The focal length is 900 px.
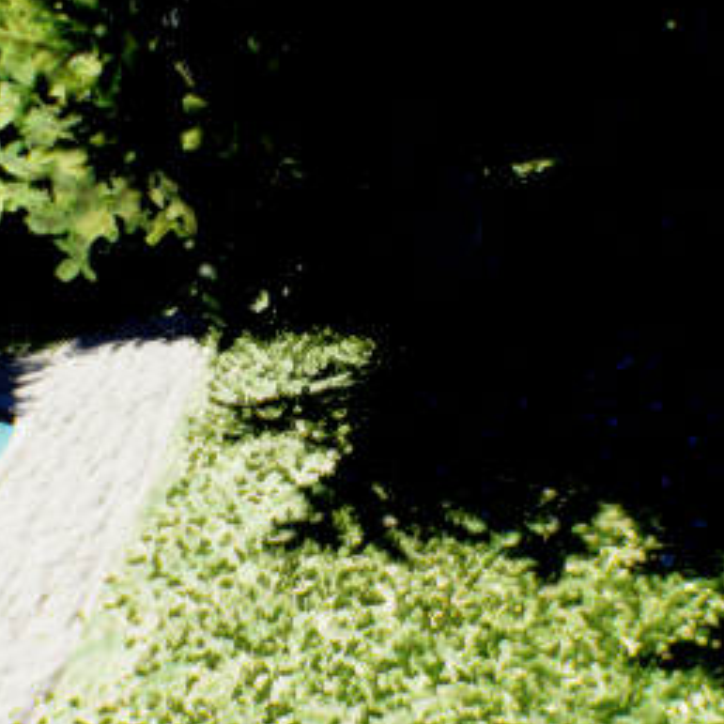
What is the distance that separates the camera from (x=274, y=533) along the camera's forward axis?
855 cm

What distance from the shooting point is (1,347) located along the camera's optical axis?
1748cm

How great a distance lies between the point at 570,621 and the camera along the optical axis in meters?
6.49

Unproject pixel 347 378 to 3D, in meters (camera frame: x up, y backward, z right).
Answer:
(-0.20, -11.38, -0.22)

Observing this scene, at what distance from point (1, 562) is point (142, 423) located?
9.36 ft

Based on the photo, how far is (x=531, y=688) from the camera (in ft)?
19.8

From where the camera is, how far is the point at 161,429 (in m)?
11.6

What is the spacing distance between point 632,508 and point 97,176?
672cm

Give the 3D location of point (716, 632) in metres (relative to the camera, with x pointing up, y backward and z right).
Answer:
(-1.72, -6.02, 2.24)

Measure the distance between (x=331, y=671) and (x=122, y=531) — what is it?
3.67 meters

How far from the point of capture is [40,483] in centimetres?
1114

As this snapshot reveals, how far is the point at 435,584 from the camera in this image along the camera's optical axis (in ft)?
23.8

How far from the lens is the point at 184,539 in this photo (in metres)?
8.98

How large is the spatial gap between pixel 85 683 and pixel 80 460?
14.7 ft

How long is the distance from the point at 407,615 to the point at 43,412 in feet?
27.2

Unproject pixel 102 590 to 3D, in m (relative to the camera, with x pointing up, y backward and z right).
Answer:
(-2.17, -8.56, -2.50)

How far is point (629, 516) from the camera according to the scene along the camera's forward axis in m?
7.37
